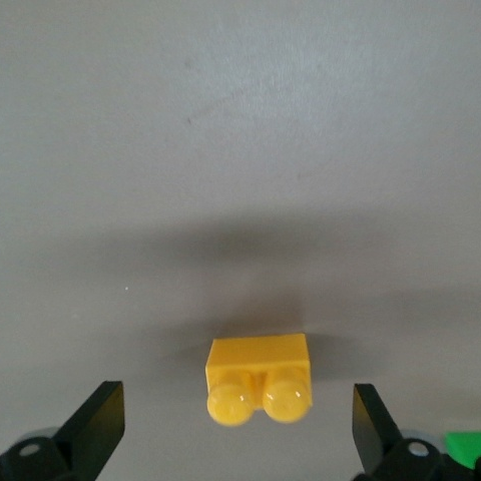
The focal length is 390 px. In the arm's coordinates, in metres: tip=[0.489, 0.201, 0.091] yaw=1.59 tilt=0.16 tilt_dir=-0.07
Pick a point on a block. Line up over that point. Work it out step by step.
Block: at (254, 373)
Where the gripper would land: (250, 303)
Offset right in the picture ≈ 0.003 m
Offset up in the picture ≈ -0.028 m
Picture right, in the arm's axes = (cos(yaw), sin(yaw)) = (cos(1.59), sin(1.59)) = (-0.019, 1.000)
Picture up, in the arm's axes = (-sin(yaw), cos(yaw)) = (-1.000, -0.019)
Move = offset right · picture right + offset up · picture up = 0.003 · (-0.019, 1.000) + (-0.028) · (-1.000, -0.019) = (0.028, 0.004) m
Target = tip + move = (0.489, 0.201) + (0.028, 0.004) = (0.517, 0.205) m
Length of the move = √(0.028² + 0.004²) = 0.028 m
Lined up before the move (within 0.02 m)? 0.028 ≥ 0.02, so no
